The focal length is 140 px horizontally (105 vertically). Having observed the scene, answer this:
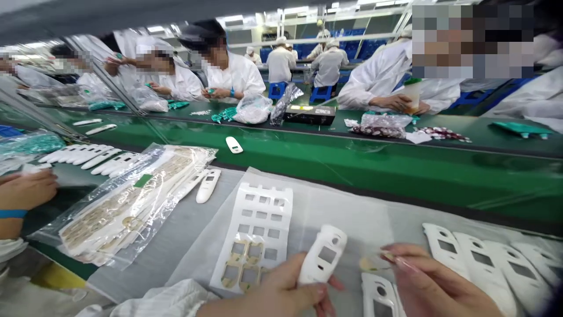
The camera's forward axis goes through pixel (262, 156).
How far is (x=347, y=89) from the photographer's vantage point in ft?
2.642

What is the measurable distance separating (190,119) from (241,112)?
1.235 feet

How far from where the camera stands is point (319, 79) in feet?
8.269

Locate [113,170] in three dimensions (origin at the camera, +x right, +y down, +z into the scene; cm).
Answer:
(-50.2, 6.2, 46.1)

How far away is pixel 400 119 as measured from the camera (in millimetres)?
520

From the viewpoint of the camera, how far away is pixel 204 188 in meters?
0.381

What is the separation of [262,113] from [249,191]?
1.705 feet

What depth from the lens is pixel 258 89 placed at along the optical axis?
886 mm

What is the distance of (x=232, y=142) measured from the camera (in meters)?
0.572

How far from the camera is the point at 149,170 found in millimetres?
455

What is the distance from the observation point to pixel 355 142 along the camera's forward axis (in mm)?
627

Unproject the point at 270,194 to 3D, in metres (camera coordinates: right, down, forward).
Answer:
(0.016, 0.112, 0.301)

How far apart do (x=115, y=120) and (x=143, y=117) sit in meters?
0.537

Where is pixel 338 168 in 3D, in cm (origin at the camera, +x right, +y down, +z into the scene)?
(42.4, 9.3, 77.3)

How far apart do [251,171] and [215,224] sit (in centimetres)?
18.9

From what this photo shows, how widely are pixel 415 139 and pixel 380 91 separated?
18.28 inches

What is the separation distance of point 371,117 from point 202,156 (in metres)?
0.676

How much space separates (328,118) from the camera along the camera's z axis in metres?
0.640
